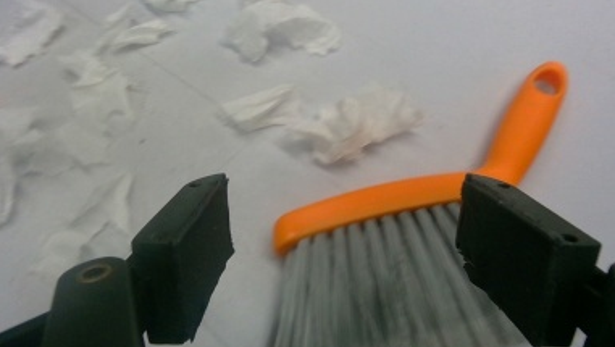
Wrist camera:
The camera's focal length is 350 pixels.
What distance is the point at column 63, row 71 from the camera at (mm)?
238 mm
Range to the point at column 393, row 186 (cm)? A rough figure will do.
16 cm
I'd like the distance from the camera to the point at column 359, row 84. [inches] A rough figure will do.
9 in
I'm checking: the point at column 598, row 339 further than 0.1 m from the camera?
nope
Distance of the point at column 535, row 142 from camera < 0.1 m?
nope
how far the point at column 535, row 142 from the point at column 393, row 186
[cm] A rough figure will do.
9 cm
